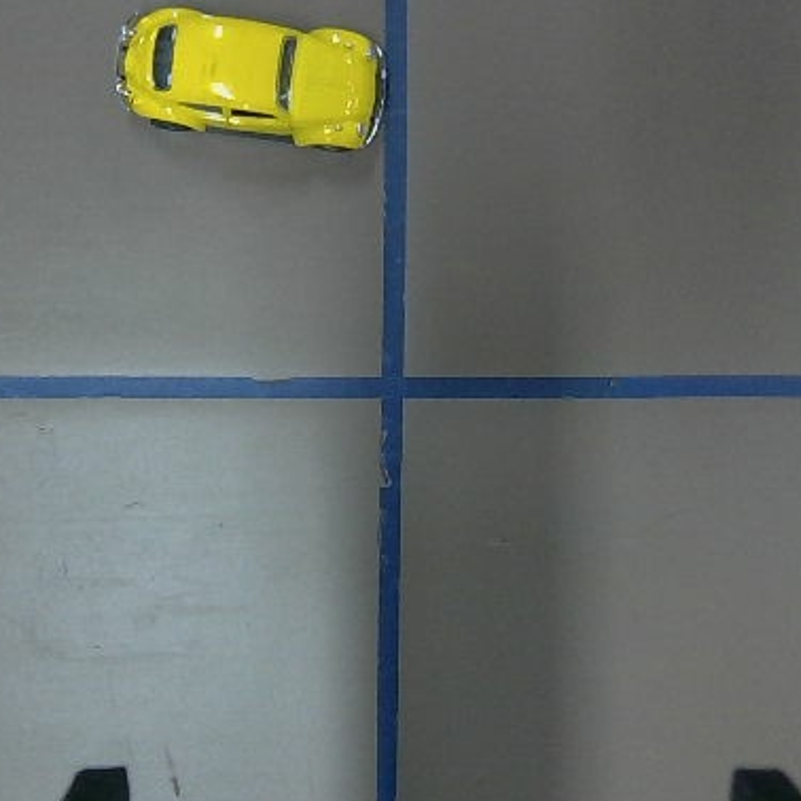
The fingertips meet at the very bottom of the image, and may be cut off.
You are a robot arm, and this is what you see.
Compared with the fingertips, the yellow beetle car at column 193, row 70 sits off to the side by 7.6 centimetres left.
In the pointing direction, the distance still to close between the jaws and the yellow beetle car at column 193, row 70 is 26.4 centimetres.
